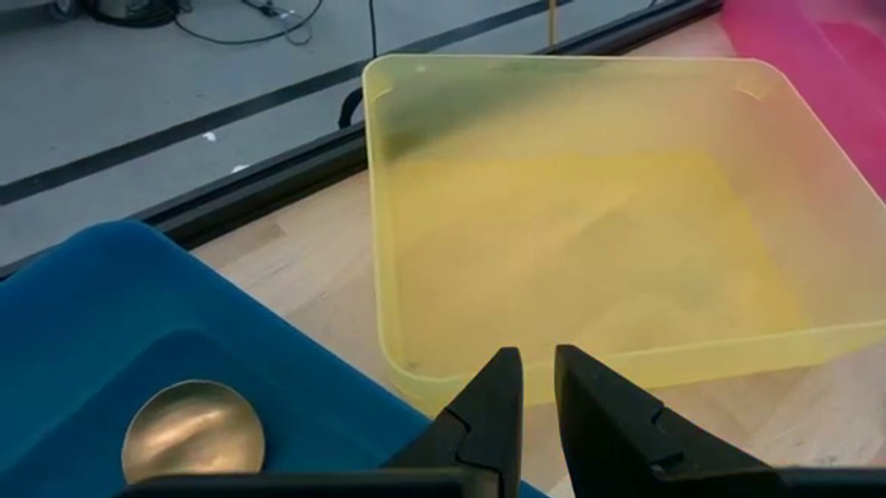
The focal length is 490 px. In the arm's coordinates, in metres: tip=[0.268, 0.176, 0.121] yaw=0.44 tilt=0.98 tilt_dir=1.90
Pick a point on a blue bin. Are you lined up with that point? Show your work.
Blue bin: pixel (91, 341)
Where the gripper would land if it went straight down: (468, 490)
Gap right in the image ≈ -0.162 m
Gap up in the image ≈ 0.049 m
Image right, in the arm's axes = (cos(yaw), sin(yaw)) = (cos(0.44), sin(0.44)) = (0.905, 0.426)
Image up, in the arm's axes = (-sin(yaw), cos(yaw)) = (-0.426, 0.905)
Move = gap right * image right + gap up * image up = -0.162 * (0.905, 0.426) + 0.049 * (-0.426, 0.905) = (-0.167, -0.025) m
Goal = tip + move = (0.268, 0.176) + (-0.167, -0.025) = (0.101, 0.151) m
Length of the move = sqrt((-0.167)^2 + (-0.025)^2) = 0.169 m
Lined up (within 0.02 m)? 0.169 >= 0.02, so no
